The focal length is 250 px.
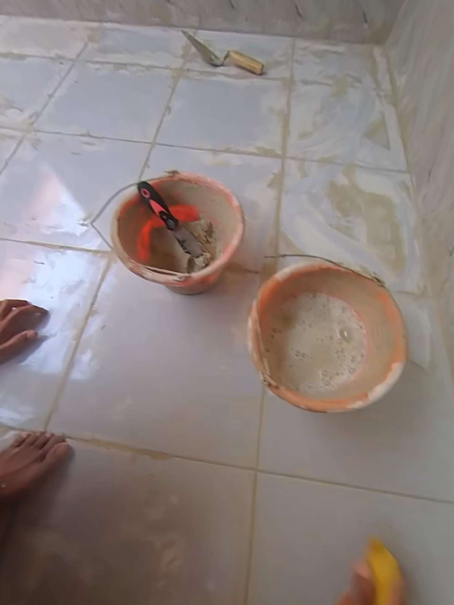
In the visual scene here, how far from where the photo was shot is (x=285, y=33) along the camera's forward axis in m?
1.07

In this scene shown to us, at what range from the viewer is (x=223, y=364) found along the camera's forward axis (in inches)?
20.59

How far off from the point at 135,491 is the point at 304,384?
351 mm

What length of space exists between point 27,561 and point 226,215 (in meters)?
0.67

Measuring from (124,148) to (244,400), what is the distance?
2.590ft

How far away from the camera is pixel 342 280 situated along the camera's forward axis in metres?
0.45

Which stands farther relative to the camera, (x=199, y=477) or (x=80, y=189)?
(x=80, y=189)

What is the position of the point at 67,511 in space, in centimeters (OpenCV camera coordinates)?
(-26.8, 35.2, 42.6)

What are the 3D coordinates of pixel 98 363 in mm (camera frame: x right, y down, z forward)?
(-266, 126, 525)

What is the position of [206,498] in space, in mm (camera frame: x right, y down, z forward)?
(-35, 340, 440)

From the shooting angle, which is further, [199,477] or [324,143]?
[324,143]

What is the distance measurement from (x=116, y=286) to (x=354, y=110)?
928mm

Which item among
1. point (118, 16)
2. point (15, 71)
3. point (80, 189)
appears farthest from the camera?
point (118, 16)

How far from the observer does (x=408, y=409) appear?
0.48 meters

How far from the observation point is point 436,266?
58.8 cm

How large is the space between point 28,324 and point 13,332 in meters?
0.03

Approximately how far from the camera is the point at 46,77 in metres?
0.91

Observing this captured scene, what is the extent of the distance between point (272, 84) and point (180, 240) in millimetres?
790

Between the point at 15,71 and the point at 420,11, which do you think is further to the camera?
the point at 15,71

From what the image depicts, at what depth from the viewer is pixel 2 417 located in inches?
18.93

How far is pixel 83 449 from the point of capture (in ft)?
1.52

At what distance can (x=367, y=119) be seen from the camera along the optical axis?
2.585ft

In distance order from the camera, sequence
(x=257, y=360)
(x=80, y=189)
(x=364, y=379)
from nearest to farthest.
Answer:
1. (x=257, y=360)
2. (x=364, y=379)
3. (x=80, y=189)
